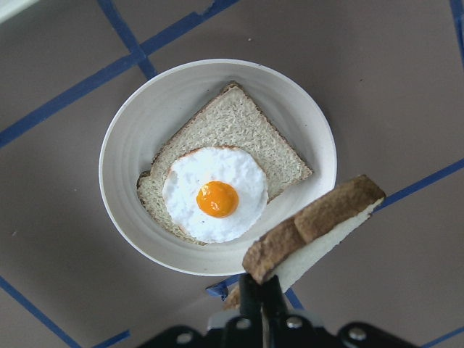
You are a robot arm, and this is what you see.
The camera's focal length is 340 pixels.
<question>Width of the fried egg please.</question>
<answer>8.9 centimetres, roughly.</answer>
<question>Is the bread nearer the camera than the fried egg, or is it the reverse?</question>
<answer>The bread, by the look of it.</answer>
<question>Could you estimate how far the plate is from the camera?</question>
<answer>The camera is 27.2 centimetres from the plate.</answer>
